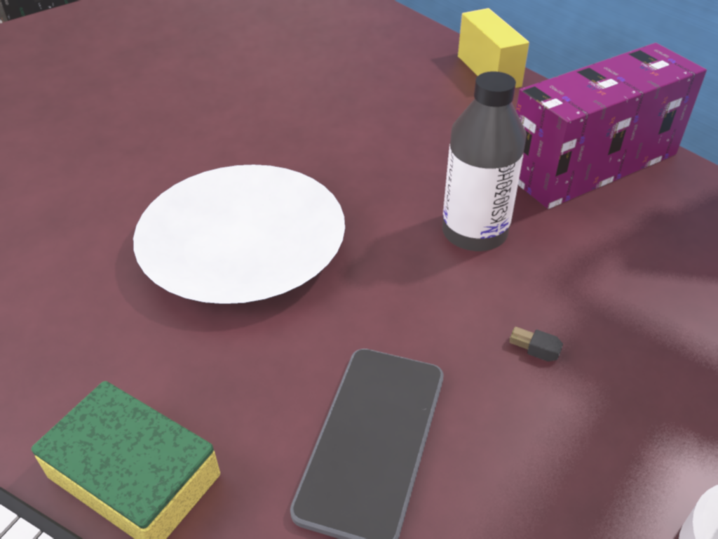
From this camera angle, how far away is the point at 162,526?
0.426 meters

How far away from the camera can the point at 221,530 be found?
44.1cm

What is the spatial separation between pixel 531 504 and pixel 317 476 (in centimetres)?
13.6

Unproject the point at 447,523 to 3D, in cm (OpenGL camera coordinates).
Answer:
(5.5, -15.7, -44.3)

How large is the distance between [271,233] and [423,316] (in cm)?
16.0

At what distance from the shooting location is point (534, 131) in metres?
0.636

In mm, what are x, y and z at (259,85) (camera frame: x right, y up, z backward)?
(-114, 210, -823)

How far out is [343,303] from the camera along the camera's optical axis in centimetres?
57.7

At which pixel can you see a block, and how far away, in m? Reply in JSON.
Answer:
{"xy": [491, 45], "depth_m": 0.786}

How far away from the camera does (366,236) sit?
0.635 meters

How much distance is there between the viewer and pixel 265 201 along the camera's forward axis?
66.1 cm

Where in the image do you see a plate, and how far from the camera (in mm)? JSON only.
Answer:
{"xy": [239, 234], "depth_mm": 632}

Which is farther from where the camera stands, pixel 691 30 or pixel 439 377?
pixel 691 30

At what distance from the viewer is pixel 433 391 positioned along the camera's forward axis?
19.86 inches

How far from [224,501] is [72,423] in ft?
0.355

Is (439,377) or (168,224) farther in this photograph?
(168,224)

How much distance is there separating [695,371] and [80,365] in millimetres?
454

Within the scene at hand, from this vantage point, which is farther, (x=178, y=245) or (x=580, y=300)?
(x=178, y=245)

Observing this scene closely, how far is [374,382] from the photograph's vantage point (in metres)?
0.511
